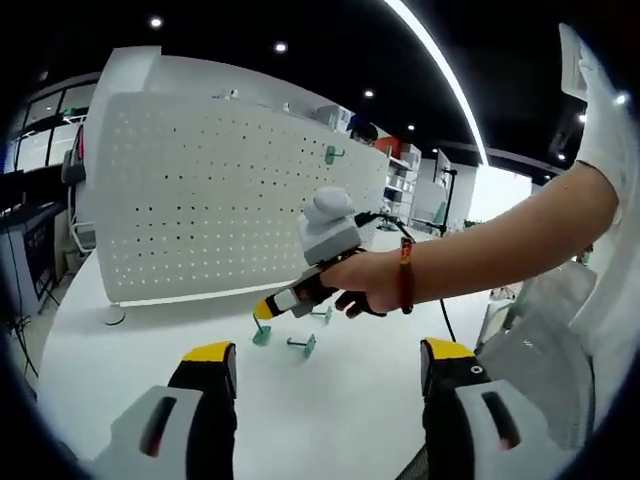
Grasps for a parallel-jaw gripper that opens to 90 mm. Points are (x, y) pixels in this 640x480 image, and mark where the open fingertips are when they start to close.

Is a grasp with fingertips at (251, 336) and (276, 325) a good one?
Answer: Yes

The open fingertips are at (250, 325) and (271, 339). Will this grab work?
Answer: Yes

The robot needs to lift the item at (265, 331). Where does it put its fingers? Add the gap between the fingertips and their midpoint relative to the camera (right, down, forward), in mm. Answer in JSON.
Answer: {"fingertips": [[252, 336], [276, 325]], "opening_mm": 50, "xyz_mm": [-97, 139, 314]}

